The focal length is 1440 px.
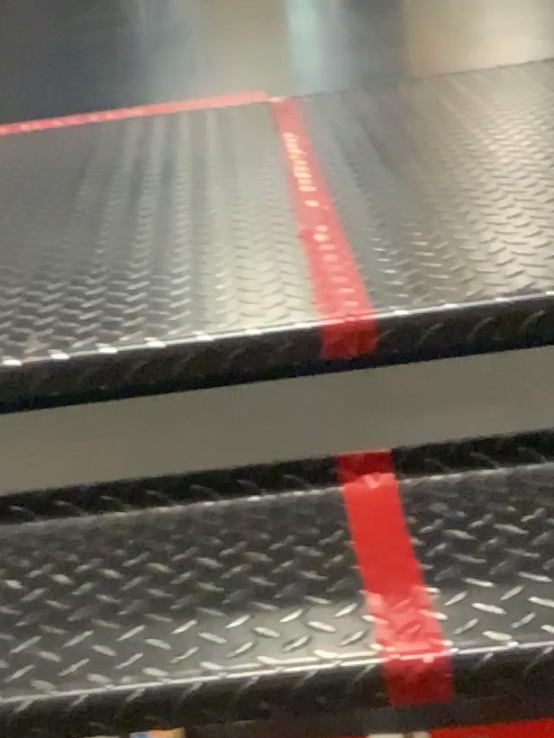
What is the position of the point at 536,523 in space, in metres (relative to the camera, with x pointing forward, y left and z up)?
(1.26, -0.22, -0.13)

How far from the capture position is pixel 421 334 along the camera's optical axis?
4.27 feet

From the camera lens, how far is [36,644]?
3.79ft

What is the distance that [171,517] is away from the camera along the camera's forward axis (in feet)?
4.39

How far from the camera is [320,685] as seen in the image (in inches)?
43.3

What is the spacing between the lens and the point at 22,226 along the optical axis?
1.76 meters

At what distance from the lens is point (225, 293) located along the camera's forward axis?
143 cm

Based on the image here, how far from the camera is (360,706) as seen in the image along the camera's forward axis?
1.11m

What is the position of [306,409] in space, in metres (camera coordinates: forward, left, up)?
(2.31, -0.05, -0.06)

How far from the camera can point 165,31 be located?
3.26 metres

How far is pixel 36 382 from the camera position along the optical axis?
1312 mm

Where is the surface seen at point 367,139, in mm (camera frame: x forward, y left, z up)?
(1993, -123, 316)
